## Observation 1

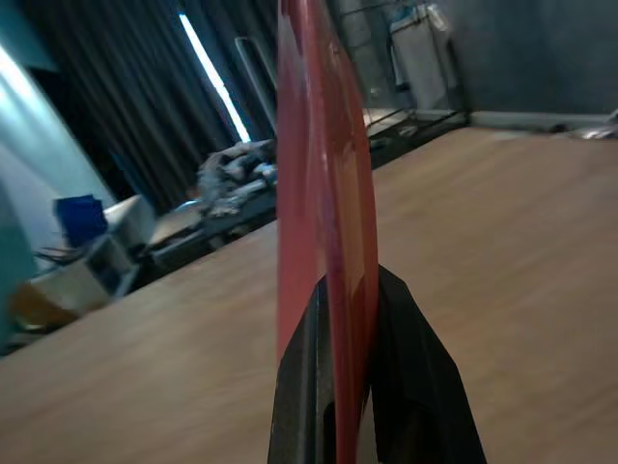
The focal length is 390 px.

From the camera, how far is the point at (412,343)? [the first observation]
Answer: About 7.2 cm.
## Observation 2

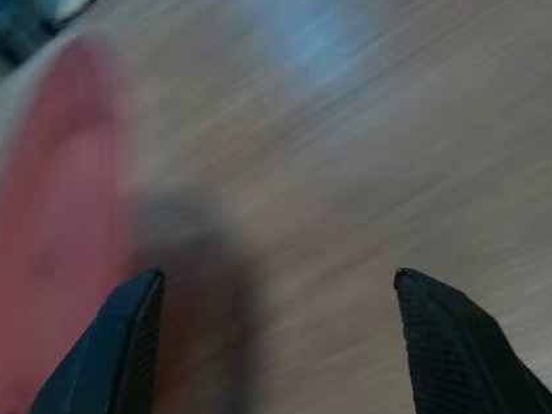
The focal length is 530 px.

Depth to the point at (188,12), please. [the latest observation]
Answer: About 41.7 cm.
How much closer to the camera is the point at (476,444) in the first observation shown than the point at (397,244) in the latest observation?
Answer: 11.7 cm.
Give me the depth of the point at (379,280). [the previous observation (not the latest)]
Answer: About 8.6 cm.
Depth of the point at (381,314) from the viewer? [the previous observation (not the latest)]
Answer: About 8.0 cm.
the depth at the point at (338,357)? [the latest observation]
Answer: About 16.7 cm.
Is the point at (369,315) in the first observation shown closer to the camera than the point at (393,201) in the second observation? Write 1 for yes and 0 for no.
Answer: 1
